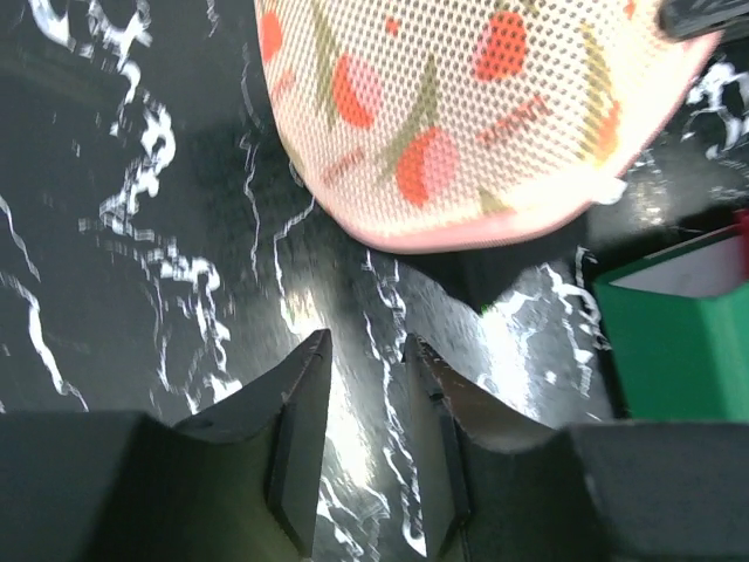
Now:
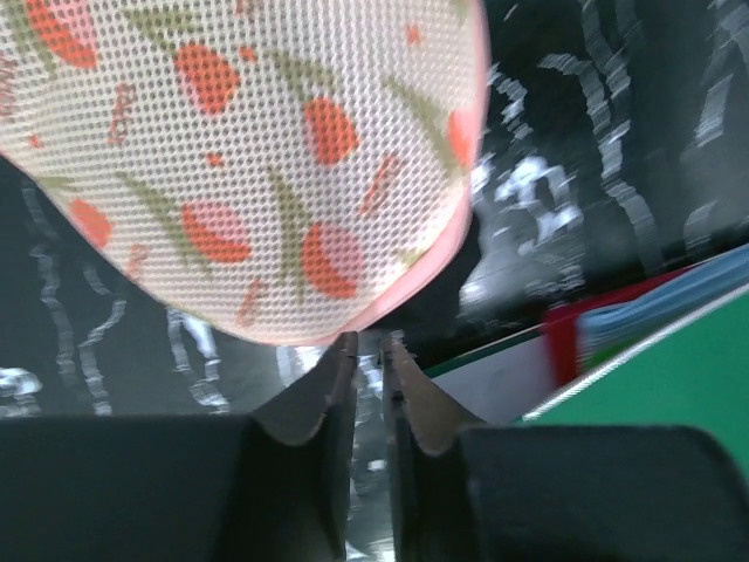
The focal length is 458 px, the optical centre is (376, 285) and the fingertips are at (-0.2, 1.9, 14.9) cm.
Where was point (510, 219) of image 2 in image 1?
[700, 123]
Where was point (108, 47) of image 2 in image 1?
out of view
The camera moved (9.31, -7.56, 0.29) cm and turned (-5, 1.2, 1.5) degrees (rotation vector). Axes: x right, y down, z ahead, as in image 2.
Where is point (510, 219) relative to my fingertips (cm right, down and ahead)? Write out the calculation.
Same point in image 1: (700, 123)
Lens distortion: small
With the camera's turn undone = (700, 123) rotated by (5, -1.2, -1.5) degrees = (692, 71)
Parallax in x = 692 - 510 = 182 px
Pixels from centre = 692 - 376 = 316 px
Depth = (focal length * move right - pixels from centre * move ahead) / parallax = (458 * 9.31 - 316 * 0.29) / 182 = (4263.98 - 91.64) / 182 = 4172.34 / 182 = 22.9 cm
Right of the camera = (x - centre x) * depth / focal length = (510 - 376) * 22.9 / 458 = 6.7 cm
Down from the camera = (y - centre y) * depth / focal length = (219 - 285) * 22.9 / 458 = -3.3 cm
From the fingertips = (right, down, depth) - fingertips = (6.7, -3.3, 22.9) - (-0.2, 1.9, 14.9) = (6.9, -5.2, 8.0) cm
Would closing now pinch that exact spot? no
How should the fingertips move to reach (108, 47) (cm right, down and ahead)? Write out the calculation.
Same point in image 1: out of view, so can't triangulate
Estimated depth ≈ 15.1 cm
Right of the camera ≈ -9.0 cm
Down from the camera ≈ -8.0 cm
From the fingertips = (right, down, depth) - fingertips = (-9.0, -8.0, 15.1) - (-0.2, 1.9, 14.9) = (-8.8, -9.9, 0.2) cm
Would closing now pinch that exact spot? no
